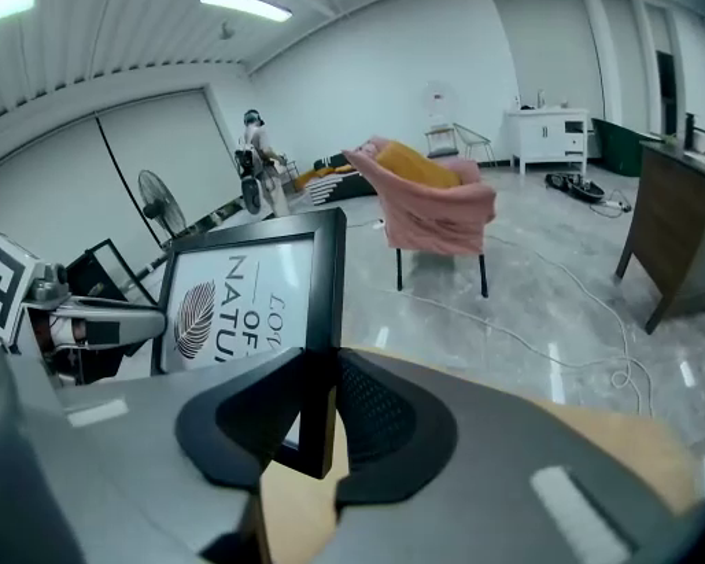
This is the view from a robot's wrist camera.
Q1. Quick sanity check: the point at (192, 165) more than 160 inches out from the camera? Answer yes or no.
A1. no

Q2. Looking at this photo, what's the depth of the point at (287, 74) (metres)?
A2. 2.454 metres

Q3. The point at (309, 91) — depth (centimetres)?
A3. 262.7 centimetres

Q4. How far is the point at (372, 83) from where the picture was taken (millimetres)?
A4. 2328 millimetres

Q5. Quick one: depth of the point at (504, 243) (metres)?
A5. 1.359 metres

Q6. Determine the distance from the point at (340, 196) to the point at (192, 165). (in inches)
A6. 96.6 inches

